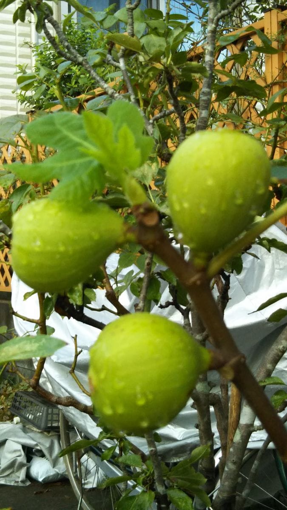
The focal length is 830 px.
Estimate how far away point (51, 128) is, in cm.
69.1
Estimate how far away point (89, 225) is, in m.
0.66
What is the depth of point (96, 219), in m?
0.66
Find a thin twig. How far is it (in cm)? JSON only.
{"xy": [42, 332], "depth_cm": 115.9}
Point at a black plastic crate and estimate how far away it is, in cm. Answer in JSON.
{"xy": [35, 410], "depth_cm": 338.0}
